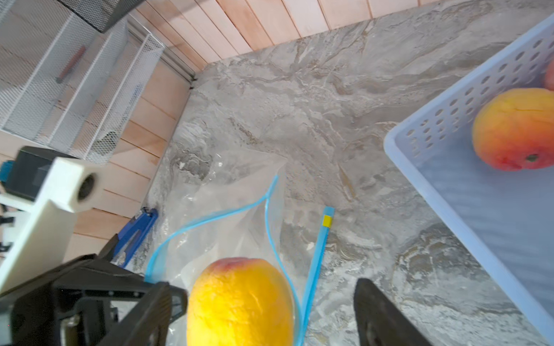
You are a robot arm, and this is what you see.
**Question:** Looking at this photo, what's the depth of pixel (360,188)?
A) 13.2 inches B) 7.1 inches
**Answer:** A

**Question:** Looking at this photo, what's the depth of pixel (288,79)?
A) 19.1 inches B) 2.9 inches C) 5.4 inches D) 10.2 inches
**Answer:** A

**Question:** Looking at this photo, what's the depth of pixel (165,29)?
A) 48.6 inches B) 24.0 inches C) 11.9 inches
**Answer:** B

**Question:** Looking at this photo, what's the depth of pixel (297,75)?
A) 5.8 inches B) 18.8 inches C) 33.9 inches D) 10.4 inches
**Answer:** B

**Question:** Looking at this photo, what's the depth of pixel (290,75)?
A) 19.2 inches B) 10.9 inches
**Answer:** A

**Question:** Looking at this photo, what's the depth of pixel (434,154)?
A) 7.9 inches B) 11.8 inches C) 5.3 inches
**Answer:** B

